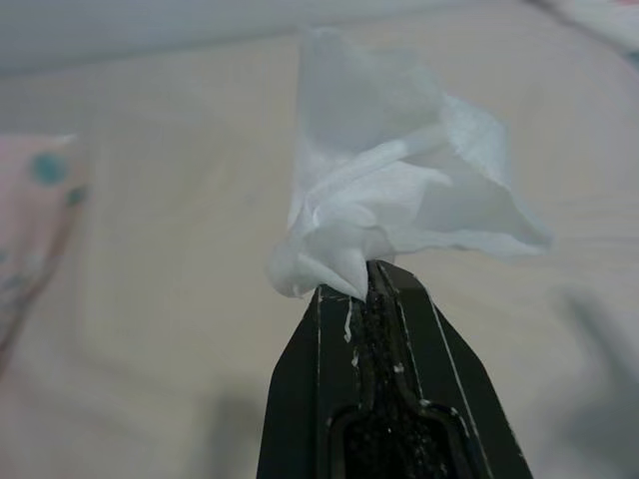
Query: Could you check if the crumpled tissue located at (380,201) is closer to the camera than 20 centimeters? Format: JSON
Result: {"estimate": true}
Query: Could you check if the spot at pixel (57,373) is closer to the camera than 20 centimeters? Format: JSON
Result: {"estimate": false}
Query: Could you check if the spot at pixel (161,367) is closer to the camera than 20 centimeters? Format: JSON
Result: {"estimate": false}
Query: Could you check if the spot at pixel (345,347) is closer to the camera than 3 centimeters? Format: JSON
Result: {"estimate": false}
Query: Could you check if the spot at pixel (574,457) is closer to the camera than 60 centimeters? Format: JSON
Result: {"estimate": true}
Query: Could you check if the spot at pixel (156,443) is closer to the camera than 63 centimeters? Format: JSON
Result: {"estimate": true}
